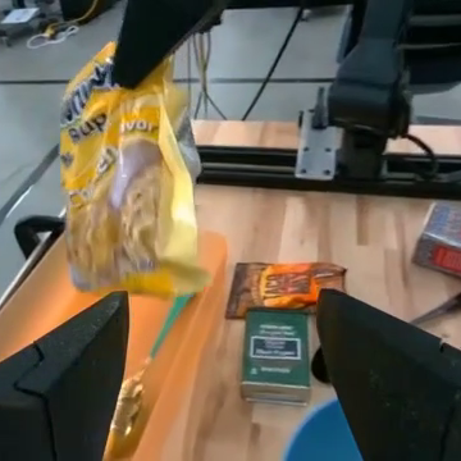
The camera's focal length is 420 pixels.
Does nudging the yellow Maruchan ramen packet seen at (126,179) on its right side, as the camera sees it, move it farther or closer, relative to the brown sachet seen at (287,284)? Farther.
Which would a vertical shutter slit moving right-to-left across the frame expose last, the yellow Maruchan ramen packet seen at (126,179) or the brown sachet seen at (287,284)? The yellow Maruchan ramen packet.
